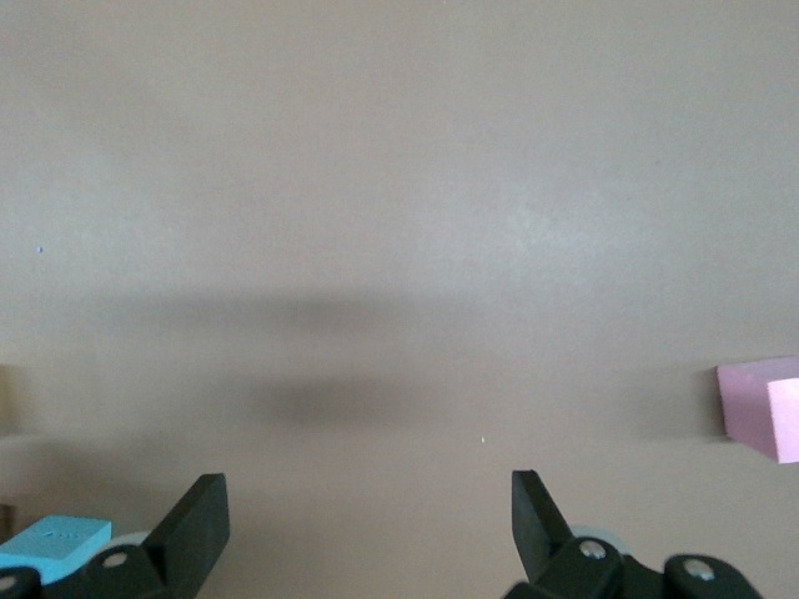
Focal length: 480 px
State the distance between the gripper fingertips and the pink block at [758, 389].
32.0 cm.
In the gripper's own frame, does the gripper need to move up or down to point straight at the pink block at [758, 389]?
Down.
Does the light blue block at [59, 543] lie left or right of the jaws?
Left.
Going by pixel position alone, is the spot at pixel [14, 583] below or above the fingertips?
Below.
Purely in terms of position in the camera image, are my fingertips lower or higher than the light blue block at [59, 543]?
Higher.
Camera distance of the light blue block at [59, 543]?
39.3 cm.
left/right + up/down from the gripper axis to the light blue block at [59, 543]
Left: 26.9 cm / down: 16.5 cm.
